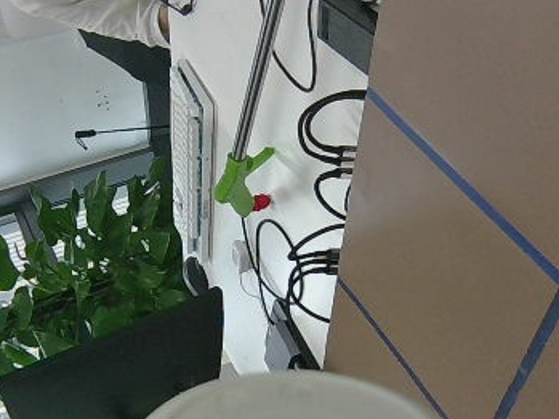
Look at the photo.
**Question:** Pixel (168, 320) — depth (centimeters)? A rough figure will do.
**Answer:** 98 centimetres.

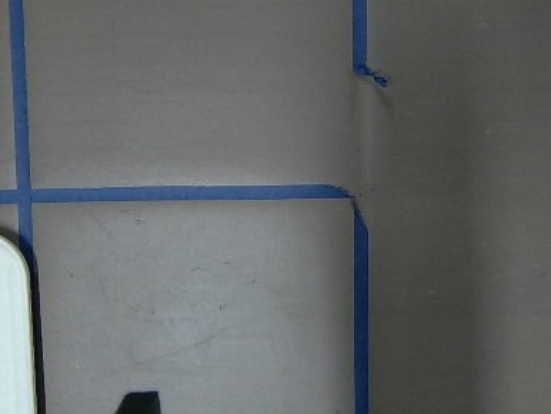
**Question:** Pixel (350, 343) — depth (centimeters)? A rough figure will do.
**Answer:** 48 centimetres.

